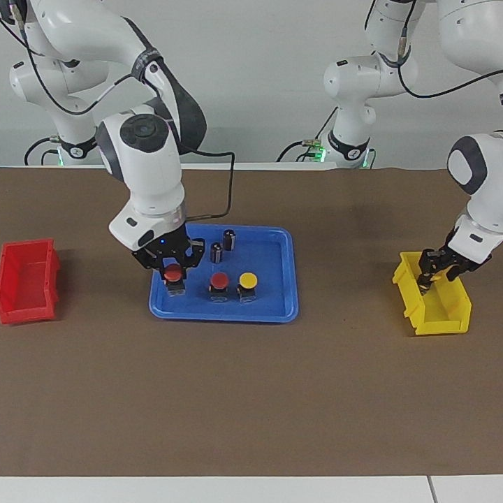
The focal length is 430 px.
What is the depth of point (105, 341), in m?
0.928
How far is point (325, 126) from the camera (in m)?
1.349
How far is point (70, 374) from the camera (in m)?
0.885
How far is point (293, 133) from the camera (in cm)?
194.4
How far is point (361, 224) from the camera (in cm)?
112.9
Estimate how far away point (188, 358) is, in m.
0.910
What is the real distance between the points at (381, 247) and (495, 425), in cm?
44.6
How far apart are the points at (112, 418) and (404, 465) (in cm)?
55.7
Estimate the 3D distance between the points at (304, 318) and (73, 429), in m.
0.533
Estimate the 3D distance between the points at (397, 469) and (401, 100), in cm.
154.0
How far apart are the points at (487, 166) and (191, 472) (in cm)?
74.5
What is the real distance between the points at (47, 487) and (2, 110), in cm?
153.5
